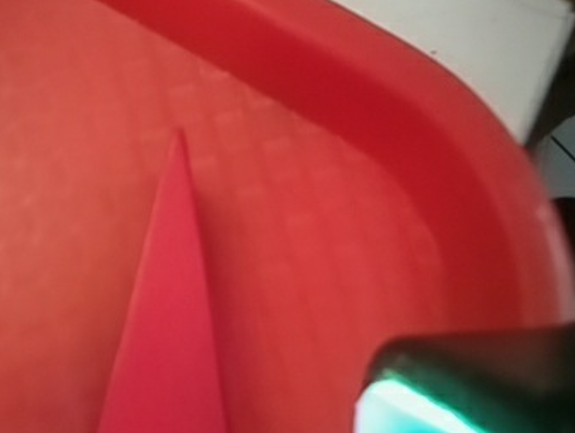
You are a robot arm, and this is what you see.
- Report the depth value at pixel x=311, y=402. (Unit: cm)
- It's roughly 11.4 centimeters from the lens.
- What's the length of the vector from the red tray at x=323, y=112 to pixel x=242, y=172? (Unit: cm)
- My estimate is 2.1 centimeters.
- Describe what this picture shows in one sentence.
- A close, slightly blurry view of a red tray with a textured base and raised rim, with a pointed pinkish-red object in it and a dark object with a bright teal part at the lower right.
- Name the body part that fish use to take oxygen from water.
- Fish use their gills to take oxygen from water.
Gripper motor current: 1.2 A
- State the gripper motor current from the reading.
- 1.2 A
